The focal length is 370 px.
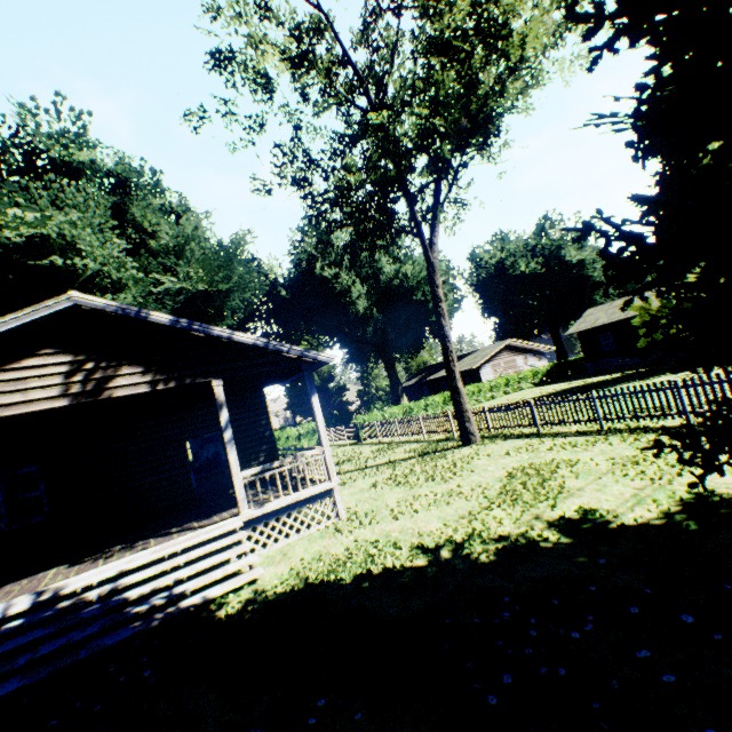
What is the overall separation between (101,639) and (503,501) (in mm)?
8160

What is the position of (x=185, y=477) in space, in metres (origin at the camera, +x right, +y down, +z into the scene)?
(-6.33, 3.92, 12.87)

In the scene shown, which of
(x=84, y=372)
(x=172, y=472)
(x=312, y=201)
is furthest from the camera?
(x=312, y=201)

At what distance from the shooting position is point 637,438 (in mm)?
10680

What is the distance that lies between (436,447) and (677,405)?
9.20 m

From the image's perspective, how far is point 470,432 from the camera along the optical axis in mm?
16047

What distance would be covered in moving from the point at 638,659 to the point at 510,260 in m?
51.2

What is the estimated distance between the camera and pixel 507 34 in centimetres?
1520

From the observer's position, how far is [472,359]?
4406 centimetres

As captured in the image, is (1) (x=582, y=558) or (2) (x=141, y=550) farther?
(2) (x=141, y=550)

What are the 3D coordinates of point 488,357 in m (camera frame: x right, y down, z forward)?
(14.15, -0.99, 42.12)

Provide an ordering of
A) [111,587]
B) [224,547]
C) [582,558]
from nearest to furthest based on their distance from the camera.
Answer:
[582,558], [111,587], [224,547]

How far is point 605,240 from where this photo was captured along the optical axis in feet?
15.1

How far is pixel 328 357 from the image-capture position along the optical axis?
408 inches

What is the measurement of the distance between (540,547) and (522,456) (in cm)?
637

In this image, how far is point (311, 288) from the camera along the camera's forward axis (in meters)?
40.3

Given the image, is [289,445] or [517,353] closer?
[289,445]

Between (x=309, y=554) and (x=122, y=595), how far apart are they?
11.9 feet

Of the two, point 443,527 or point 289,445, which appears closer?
point 443,527

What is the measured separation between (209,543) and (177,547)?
2.16ft

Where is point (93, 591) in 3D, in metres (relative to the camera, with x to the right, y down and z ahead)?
(-5.26, 4.35, 7.05)

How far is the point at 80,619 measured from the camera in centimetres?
644

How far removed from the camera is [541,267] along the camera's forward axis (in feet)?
168
